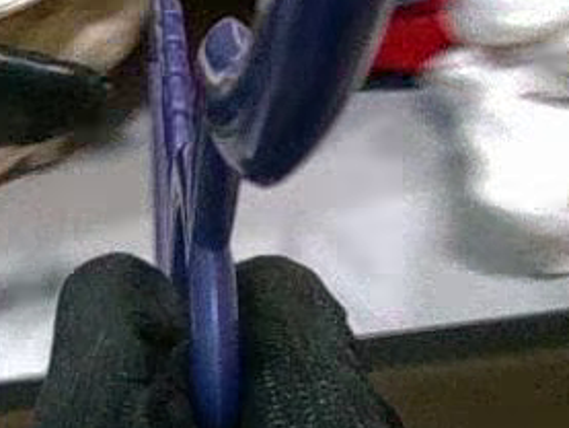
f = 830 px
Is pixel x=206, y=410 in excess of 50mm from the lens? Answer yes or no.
yes
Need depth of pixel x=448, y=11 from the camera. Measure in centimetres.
29.6
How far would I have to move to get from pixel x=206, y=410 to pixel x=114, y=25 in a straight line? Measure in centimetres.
23.1
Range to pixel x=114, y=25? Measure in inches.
11.0
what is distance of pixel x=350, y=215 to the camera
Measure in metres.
0.261
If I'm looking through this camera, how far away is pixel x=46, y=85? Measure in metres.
0.173
